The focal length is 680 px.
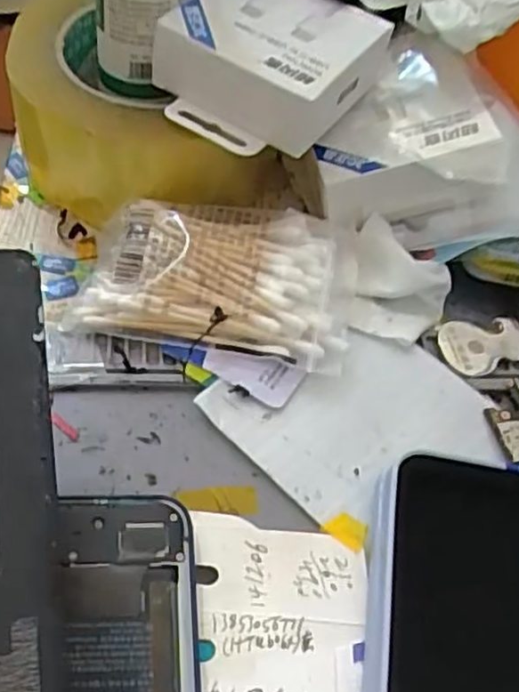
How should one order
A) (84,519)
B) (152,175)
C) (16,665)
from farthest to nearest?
(152,175) → (84,519) → (16,665)

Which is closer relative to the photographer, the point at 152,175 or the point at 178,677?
the point at 178,677

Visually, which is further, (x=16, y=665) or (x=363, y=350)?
(x=363, y=350)

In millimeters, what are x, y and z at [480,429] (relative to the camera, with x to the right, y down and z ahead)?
(79, 31, 256)

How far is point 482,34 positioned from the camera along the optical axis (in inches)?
11.75

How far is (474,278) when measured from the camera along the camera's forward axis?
0.990 feet

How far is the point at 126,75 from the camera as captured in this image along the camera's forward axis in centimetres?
30.2

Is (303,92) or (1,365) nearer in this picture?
(1,365)

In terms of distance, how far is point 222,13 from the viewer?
0.929 ft

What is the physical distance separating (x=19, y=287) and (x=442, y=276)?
0.174m

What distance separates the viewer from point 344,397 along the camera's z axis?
0.250 m

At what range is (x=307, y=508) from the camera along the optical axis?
22.8 centimetres

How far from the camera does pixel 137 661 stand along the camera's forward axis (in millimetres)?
177

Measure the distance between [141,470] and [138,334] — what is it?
0.056 metres

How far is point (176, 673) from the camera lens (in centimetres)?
17.6

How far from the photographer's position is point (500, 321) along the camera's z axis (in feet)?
0.962

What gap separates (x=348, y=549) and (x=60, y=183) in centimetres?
20.1

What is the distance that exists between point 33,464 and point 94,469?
0.208 ft

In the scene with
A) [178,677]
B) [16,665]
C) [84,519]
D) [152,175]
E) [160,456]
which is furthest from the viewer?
[152,175]

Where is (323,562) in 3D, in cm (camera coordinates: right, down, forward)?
(2.0, 6.9, 21.2)

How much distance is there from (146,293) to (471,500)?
0.442 feet

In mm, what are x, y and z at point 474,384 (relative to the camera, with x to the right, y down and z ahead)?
(81, 16, 271)

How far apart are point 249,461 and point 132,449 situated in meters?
0.041
